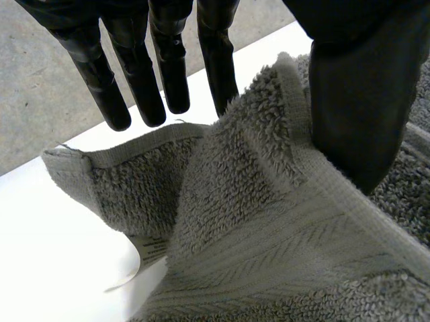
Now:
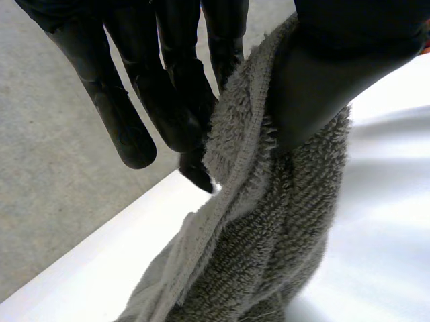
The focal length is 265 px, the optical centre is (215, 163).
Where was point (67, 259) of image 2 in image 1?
[32, 165]
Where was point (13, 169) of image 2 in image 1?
out of view
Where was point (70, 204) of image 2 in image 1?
[40, 99]
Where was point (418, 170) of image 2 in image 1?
out of view
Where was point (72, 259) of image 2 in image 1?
[36, 167]
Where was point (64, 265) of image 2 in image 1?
[26, 172]
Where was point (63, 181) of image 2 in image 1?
[30, 66]
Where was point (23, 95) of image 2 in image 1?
out of view
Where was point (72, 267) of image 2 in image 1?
[34, 176]
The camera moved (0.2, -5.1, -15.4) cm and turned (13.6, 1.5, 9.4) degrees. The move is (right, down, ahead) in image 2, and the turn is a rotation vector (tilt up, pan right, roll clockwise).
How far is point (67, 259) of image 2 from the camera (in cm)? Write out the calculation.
Same point in image 1: (32, 165)
Lens distortion: small
With the camera's turn undone = (32, 165) rotated by (-13.6, -1.5, -9.4) degrees = (21, 263)
Disparity in x = 21 − 67 = -46 px
Pixels from centre = 21 − 215 = -194 px
Depth = (focal length × move right − pixels from centre × move ahead) ÷ disparity = (265 × 0.2 − (-194) × (-15.4)) ÷ (-46) = (53 − 2987.6) ÷ (-46) = -2934.6 ÷ (-46) = 63.8 cm
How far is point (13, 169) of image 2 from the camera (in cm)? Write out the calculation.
Same point in image 1: out of view, so can't triangulate
Depth ≈ 61.9 cm
